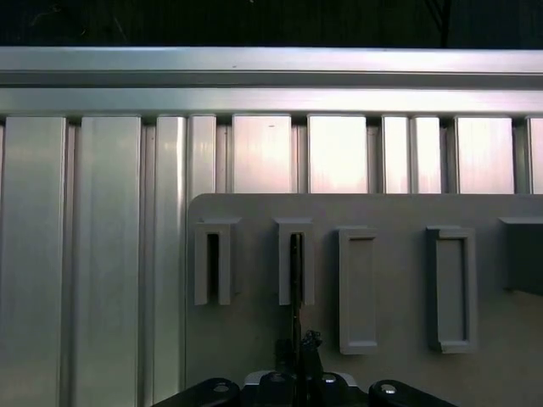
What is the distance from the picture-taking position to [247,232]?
166 mm

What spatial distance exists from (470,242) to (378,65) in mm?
101

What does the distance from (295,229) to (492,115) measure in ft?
0.419

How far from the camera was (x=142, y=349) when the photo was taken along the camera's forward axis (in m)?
0.169

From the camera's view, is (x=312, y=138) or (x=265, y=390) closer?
(x=265, y=390)

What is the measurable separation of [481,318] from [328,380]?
0.339 ft

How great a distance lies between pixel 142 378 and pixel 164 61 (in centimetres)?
16.4

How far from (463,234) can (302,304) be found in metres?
0.083

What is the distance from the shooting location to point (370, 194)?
0.168 metres

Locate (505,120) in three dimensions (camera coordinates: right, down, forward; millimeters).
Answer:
(127, -47, 179)

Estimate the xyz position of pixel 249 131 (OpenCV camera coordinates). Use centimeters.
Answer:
(-1.1, -4.0, 17.5)

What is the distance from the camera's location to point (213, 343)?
165 millimetres

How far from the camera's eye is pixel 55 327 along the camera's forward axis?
0.168 meters

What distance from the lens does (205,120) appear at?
176 millimetres

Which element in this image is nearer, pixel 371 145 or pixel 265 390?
pixel 265 390

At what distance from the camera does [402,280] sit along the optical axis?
16.6 cm

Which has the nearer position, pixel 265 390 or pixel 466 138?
pixel 265 390

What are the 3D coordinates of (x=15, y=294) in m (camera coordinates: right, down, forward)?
(-0.129, 0.044, 0.168)

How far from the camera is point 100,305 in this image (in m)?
0.169

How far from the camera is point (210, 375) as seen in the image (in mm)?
165

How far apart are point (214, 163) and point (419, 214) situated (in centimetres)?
10.8
